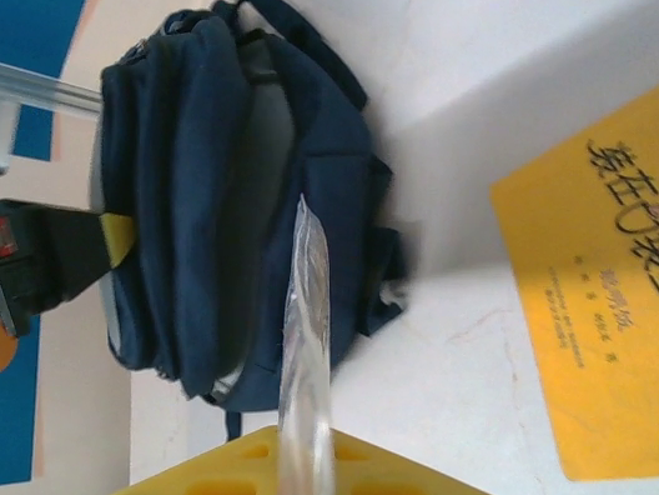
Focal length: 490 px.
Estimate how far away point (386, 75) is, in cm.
34.4
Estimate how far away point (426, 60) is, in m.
0.31
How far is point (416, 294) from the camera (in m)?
0.30
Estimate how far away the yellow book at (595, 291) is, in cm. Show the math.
Real size ≈ 14.7 cm
Opposite edges: (595, 125), (595, 479)
Apparent size = 479 − 125 = 354 px
Distance from the camera = focal length × real size ÷ apparent size = 490 × 14.7 ÷ 354 = 20.3 cm
